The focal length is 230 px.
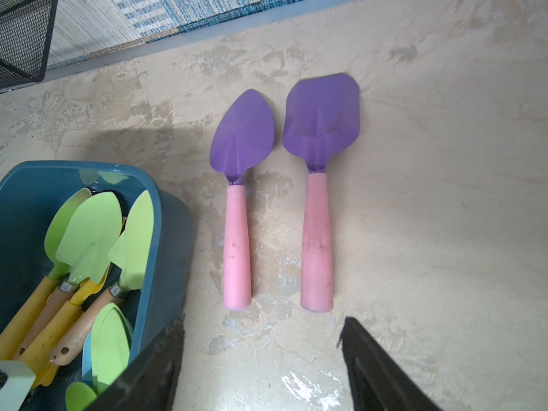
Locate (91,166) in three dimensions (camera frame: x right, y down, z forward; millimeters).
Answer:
(-169, -33, 205)

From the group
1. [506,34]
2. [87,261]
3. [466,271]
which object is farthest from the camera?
[87,261]

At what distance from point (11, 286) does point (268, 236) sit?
1.073 ft

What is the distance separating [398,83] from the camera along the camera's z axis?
21.2 cm

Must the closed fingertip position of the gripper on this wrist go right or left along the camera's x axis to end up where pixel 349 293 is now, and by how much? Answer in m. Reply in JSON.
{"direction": "right", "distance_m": 0.066}

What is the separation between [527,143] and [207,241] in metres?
0.275

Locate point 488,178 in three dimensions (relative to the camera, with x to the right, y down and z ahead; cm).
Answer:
(16.0, -1.9, 18.0)

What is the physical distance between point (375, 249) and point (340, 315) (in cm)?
5.8

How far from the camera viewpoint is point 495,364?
0.527ft

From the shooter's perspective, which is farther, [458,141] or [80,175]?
[80,175]

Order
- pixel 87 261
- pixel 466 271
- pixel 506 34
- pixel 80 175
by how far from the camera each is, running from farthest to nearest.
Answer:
pixel 87 261
pixel 80 175
pixel 506 34
pixel 466 271

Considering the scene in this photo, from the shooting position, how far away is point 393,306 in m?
0.182

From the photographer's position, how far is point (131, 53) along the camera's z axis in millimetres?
350

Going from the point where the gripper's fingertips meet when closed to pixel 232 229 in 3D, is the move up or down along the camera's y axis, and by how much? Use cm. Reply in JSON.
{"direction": "up", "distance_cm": 3.0}

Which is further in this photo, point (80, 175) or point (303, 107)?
point (80, 175)

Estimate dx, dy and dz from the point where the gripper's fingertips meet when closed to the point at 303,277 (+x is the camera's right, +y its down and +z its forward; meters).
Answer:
(0.027, 0.002, 0.087)

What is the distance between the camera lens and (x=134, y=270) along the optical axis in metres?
0.238

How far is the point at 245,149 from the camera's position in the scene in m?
0.217

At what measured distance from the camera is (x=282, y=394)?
0.631 feet

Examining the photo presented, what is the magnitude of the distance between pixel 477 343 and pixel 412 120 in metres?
0.162

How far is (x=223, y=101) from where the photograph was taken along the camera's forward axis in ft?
0.877

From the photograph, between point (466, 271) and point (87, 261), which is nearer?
point (466, 271)

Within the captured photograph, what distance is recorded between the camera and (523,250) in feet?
0.548

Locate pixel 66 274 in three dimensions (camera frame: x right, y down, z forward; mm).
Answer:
(-267, 83, 283)

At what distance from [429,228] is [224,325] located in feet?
0.631

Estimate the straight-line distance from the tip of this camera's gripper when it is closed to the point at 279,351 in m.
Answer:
0.124

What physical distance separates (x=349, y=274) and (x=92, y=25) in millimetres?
485
